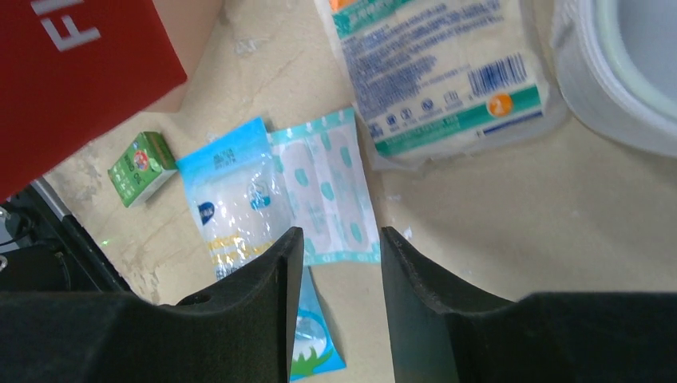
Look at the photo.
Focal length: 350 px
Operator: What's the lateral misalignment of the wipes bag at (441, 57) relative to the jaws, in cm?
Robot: My estimate is 4.6 cm to the right.
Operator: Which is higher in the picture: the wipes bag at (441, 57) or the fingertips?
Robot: In the picture, the wipes bag at (441, 57) appears higher than the fingertips.
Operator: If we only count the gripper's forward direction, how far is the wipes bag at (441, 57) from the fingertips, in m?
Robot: 0.069 m ahead.
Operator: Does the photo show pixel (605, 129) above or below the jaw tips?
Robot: In the photo, pixel (605, 129) is above the jaw tips.
